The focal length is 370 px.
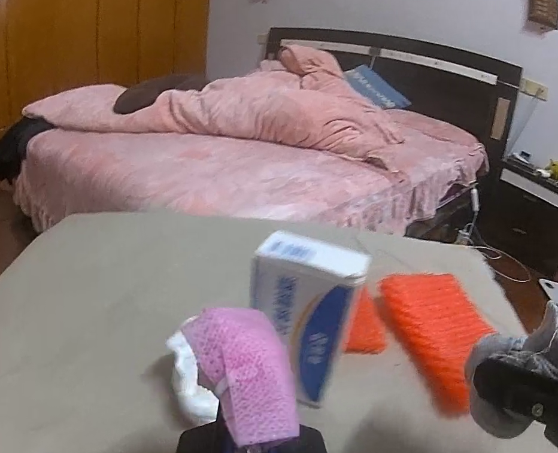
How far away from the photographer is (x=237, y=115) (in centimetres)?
107.7

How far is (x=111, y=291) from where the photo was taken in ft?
1.011

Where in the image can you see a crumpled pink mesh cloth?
(248, 367)

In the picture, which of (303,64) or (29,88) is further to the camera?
(29,88)

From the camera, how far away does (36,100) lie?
2312mm

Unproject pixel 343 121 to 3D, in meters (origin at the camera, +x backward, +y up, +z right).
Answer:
(-1.074, 0.324, 0.195)

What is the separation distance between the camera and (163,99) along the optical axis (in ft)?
3.773

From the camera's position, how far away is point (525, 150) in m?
1.804

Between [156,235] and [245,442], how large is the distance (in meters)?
0.367

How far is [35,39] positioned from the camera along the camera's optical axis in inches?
82.58

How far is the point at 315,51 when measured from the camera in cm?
158.4

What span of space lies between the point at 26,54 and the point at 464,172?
9.739ft

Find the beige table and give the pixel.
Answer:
(39, 374)

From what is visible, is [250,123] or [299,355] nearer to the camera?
[299,355]

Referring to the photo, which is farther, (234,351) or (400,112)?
(400,112)

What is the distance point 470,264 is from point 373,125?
83.0cm

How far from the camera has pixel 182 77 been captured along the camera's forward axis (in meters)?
1.297

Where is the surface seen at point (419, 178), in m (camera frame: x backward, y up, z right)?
(-1.133, 0.170, 0.454)

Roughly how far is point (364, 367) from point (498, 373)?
0.143m
